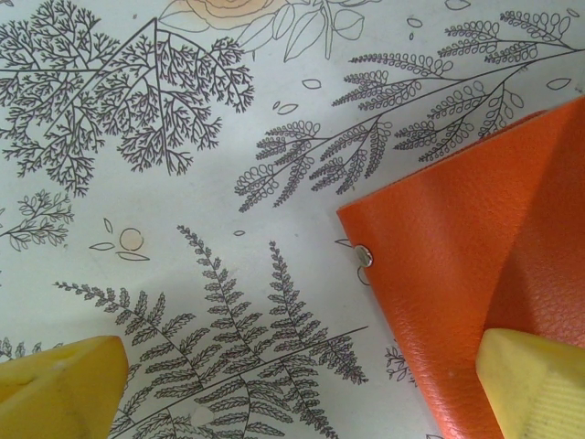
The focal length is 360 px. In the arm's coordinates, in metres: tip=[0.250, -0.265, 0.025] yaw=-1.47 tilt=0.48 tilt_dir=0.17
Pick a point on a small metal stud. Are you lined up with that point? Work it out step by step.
Small metal stud: at (364, 255)
Where the gripper would land: (303, 336)
Error right in the image ~ 0.017 m
Error up in the image ~ 0.024 m
Image right, in the arm's axes = (cos(yaw), sin(yaw)) = (cos(-1.47), sin(-1.47)) = (0.101, -0.995)
Image up, in the arm's axes = (-sin(yaw), cos(yaw)) = (0.995, 0.101)
Move = error right * image right + error up * image up = 0.017 * (0.101, -0.995) + 0.024 * (0.995, 0.101) = (0.026, -0.014) m
Target = tip + move = (0.250, -0.265) + (0.026, -0.014) = (0.276, -0.279) m
Length of the move = sqrt(0.026**2 + (-0.014)**2) = 0.030 m
Lined up (within 0.02 m)? 0.030 >= 0.02, so no
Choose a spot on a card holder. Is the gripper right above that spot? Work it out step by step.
Card holder: at (473, 240)
Where the gripper would land: (303, 336)
Error right in the image ~ 0.044 m
Error up in the image ~ 0.029 m
Image right, in the arm's axes = (cos(yaw), sin(yaw)) = (cos(-1.47), sin(-1.47)) = (0.101, -0.995)
Image up, in the arm's axes = (-sin(yaw), cos(yaw)) = (0.995, 0.101)
Move = error right * image right + error up * image up = 0.044 * (0.101, -0.995) + 0.029 * (0.995, 0.101) = (0.033, -0.041) m
Target = tip + move = (0.250, -0.265) + (0.033, -0.041) = (0.283, -0.306) m
Length of the move = sqrt(0.033**2 + (-0.041)**2) = 0.053 m
Lined up (within 0.02 m)? 0.053 >= 0.02, so no
